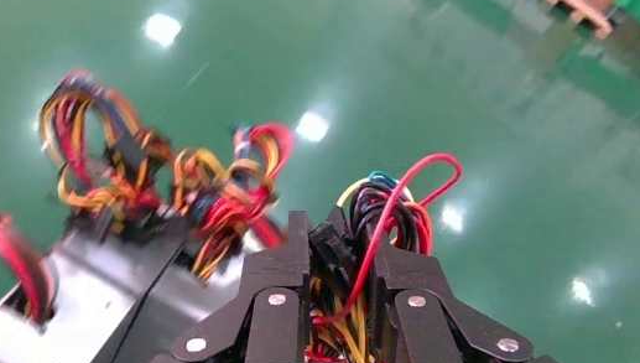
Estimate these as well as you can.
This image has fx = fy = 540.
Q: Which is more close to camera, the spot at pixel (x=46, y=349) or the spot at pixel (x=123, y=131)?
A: the spot at pixel (x=46, y=349)
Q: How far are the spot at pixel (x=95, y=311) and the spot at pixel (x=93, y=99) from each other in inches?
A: 5.7 inches
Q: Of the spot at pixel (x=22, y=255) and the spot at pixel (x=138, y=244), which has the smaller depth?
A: the spot at pixel (x=22, y=255)
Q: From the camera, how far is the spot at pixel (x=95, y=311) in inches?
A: 12.9 inches
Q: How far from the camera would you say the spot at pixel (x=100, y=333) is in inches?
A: 12.6 inches
